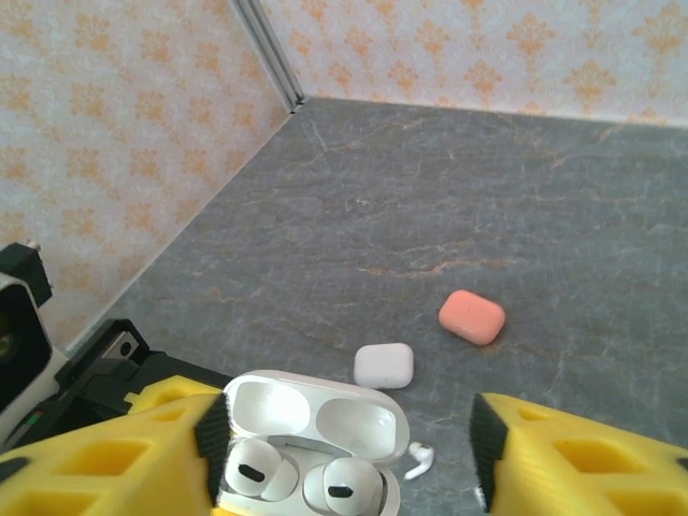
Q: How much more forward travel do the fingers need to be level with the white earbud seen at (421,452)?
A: 18 centimeters
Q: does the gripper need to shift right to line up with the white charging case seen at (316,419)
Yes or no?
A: no
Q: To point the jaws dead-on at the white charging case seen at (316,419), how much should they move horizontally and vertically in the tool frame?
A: left by 1 centimeter; down by 3 centimeters
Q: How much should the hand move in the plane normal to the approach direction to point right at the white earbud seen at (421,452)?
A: right by 6 centimeters, down by 23 centimeters
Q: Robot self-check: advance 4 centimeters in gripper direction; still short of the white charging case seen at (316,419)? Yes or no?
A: no
